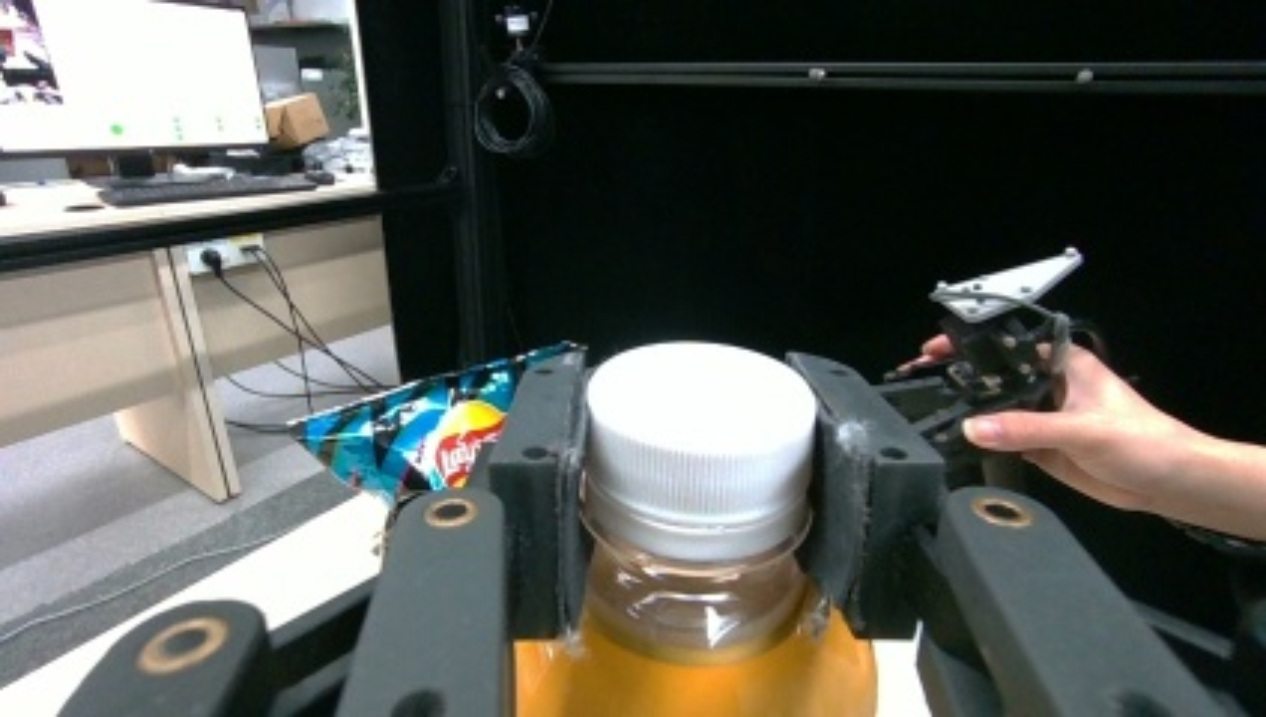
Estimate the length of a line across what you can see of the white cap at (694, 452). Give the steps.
True size ~ 2.7 cm
Edges: (589, 452), (810, 452)
Size in pixels = 810 - 589 = 221 px
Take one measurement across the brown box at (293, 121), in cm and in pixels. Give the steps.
True size ~ 16.0 cm
Edges: (269, 128), (324, 114)
Size in pixels = sqrt((324 - 269)**2 + (128 - 114)**2) = 57 px
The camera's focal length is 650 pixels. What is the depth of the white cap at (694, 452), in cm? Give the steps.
Depth = focal length * true size / size in pixels = 650 * 2.7 / 221 = 7.9 cm
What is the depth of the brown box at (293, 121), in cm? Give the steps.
Depth = focal length * true size / size in pixels = 650 * 16.0 / 57 = 182.5 cm
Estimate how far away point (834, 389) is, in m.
0.092
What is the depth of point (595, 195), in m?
1.392
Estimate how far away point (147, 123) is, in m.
1.594
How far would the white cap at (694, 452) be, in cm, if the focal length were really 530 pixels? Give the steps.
Depth = focal length * true size / size in pixels = 530 * 2.7 / 221 = 6.5 cm
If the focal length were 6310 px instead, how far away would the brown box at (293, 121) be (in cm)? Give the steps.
Depth = focal length * true size / size in pixels = 6310 * 16.0 / 57 = 1771.2 cm
